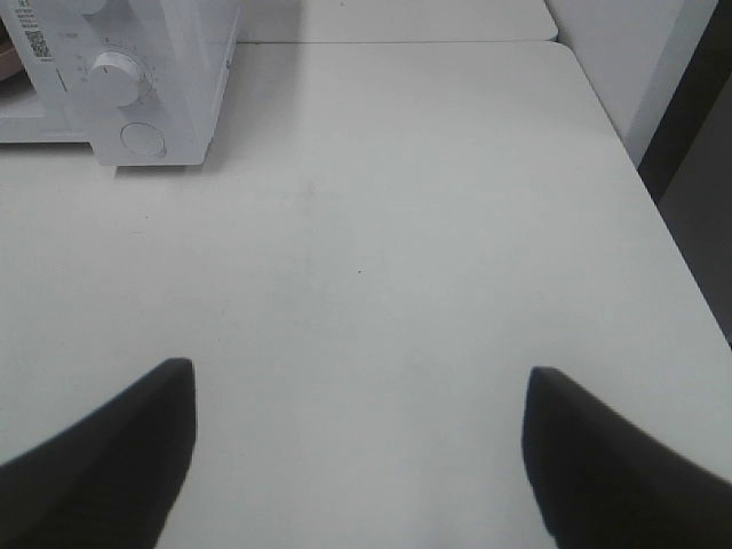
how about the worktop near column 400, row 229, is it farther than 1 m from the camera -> no
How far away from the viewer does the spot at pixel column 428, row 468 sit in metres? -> ~0.338 m
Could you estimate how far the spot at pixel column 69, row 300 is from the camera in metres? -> ~0.424 m
